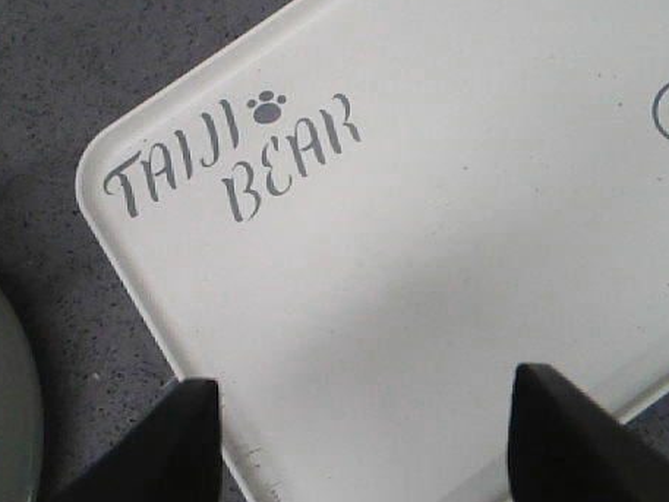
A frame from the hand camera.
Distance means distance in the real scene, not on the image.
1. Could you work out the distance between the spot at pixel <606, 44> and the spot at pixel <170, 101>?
Approx. 22.8 cm.
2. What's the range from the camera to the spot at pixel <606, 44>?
Approx. 35.7 cm.
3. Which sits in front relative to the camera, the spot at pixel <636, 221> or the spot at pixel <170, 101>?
The spot at pixel <636, 221>.
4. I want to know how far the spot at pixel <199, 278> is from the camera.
Approx. 36.6 cm.
